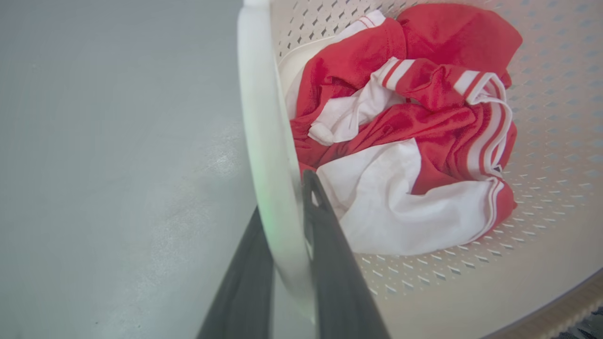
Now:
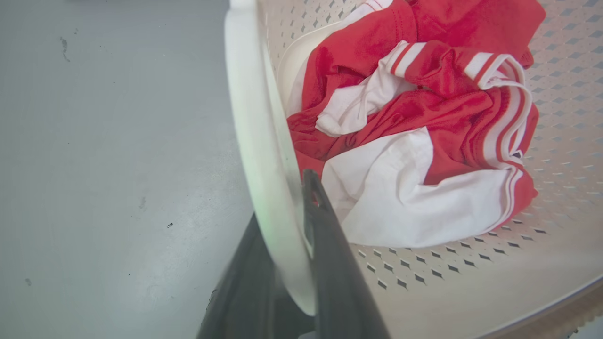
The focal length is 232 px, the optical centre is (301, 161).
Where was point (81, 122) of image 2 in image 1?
out of view
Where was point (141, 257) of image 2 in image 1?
out of view
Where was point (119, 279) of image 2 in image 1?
out of view
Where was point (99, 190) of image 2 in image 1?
out of view
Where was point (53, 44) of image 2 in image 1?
out of view
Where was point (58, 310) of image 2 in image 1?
out of view
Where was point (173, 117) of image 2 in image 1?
[51, 168]
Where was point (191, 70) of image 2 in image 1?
[77, 78]
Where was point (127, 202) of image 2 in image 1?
out of view
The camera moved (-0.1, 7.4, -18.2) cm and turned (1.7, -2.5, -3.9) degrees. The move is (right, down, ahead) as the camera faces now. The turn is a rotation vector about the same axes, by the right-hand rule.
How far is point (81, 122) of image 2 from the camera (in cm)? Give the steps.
In image 1: out of view, so can't triangulate
Depth by eye ~ 37.2 cm
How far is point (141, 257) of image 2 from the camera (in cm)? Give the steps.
In image 1: out of view, so can't triangulate
Depth by eye ~ 37.9 cm
